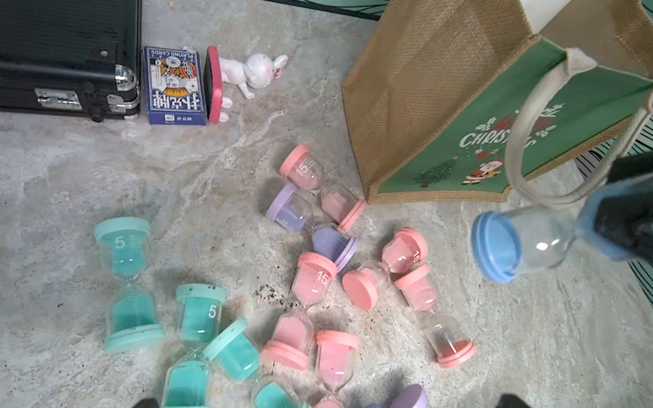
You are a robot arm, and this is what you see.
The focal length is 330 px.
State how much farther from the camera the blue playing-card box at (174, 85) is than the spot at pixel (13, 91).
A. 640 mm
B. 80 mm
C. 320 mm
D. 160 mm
B
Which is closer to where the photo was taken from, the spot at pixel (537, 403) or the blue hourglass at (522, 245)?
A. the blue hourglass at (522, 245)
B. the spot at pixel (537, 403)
A
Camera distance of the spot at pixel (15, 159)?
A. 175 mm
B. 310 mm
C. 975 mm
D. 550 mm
B
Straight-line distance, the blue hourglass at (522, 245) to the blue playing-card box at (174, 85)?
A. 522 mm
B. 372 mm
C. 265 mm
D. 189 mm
B
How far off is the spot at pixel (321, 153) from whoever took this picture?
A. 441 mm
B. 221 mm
A
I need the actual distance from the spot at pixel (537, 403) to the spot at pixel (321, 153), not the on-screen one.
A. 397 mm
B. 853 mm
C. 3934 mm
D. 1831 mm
A
